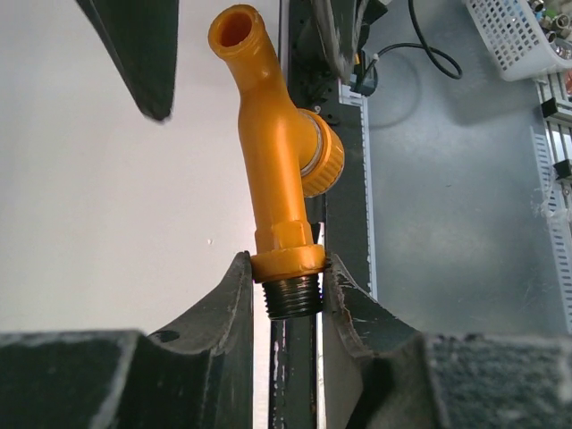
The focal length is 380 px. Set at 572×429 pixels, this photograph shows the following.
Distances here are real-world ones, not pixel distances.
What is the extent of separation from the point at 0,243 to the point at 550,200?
2.478ft

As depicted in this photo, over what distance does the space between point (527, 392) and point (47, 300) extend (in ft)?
1.316

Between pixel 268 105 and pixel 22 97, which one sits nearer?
pixel 268 105

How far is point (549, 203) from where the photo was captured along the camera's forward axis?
0.624 meters

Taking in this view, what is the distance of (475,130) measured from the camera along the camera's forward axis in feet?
2.005

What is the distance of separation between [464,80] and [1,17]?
0.638 meters

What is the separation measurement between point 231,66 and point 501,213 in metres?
0.568

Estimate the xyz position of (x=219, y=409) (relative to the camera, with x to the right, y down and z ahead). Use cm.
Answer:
(-1.1, 3.2, 6.3)

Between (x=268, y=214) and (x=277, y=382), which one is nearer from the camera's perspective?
(x=268, y=214)

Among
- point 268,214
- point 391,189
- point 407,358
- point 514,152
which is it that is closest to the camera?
point 407,358

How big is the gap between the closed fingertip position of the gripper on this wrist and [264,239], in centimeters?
2.1

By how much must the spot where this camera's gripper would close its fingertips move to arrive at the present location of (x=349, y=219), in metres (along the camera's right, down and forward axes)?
(0.078, -0.012, 0.329)

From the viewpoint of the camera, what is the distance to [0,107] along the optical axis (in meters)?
0.379

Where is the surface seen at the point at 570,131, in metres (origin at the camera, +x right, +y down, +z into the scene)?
(0.528, -0.154, 0.694)

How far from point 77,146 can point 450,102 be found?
535 mm

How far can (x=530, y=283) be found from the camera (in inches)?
22.17

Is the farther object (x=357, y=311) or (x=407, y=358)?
(x=357, y=311)

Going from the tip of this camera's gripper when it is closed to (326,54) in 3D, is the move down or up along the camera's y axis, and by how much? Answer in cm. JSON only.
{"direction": "up", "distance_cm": 7.3}

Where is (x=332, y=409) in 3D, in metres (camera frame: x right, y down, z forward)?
(0.011, 0.048, 0.093)

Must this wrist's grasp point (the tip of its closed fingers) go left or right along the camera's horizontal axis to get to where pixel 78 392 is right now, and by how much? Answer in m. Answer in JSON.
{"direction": "left", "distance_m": 0.019}

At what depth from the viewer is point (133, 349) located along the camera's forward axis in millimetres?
39

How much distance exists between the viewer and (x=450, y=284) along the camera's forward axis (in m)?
0.510

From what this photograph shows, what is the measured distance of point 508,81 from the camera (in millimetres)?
673

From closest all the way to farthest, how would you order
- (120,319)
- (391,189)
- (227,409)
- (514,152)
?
(227,409), (120,319), (391,189), (514,152)

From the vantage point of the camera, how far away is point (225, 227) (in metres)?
0.425

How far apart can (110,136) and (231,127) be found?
134 mm

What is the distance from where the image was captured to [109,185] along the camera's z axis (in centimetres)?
39.5
